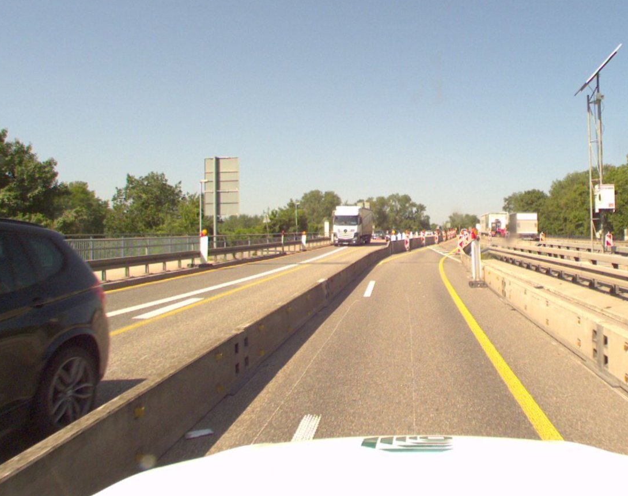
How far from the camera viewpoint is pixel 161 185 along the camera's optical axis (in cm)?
4972

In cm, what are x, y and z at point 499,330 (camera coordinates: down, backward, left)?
(122, -798, -276)

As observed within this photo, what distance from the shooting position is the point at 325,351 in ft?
23.7

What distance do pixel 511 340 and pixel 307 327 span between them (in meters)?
3.16

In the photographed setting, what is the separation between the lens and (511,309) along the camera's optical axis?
1007 cm

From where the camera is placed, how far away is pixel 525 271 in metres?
17.3

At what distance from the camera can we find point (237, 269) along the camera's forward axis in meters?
22.6

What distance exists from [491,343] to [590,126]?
11811 mm

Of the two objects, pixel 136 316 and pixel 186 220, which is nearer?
pixel 136 316

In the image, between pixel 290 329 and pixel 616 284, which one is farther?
pixel 616 284

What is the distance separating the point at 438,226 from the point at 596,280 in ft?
163

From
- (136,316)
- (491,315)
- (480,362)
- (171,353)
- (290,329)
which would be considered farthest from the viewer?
(491,315)

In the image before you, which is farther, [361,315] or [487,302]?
[487,302]

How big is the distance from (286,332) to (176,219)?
37.0 metres

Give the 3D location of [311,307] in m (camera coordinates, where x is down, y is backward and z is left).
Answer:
(1.01, -9.88, -0.02)

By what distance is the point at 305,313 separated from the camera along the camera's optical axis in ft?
30.8

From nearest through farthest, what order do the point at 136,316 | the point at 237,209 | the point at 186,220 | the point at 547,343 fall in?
the point at 136,316
the point at 547,343
the point at 237,209
the point at 186,220

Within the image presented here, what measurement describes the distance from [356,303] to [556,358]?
5686 millimetres

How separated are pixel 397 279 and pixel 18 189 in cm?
1914

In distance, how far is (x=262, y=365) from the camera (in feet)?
21.4

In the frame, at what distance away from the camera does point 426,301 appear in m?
11.5

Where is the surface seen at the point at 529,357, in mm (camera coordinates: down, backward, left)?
(1282, -6343, -2561)

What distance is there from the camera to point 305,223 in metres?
70.4
